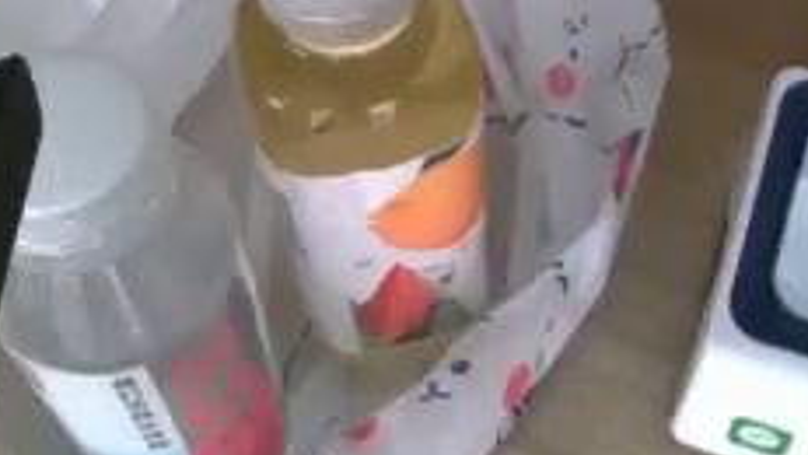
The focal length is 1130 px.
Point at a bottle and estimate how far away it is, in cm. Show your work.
Pixel: (351, 29)
Opposite edges: (256, 131), (481, 77)
Apparent span = √((481 − 256)² + (131 − 77)²) = 231 px
Physical span ≈ 5.7 cm
Distance from the camera = focal length × physical span / apparent span = 1130 × 5.7 / 231 = 27.9 cm
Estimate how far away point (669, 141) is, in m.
0.425
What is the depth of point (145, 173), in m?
0.234
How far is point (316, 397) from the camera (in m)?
0.366
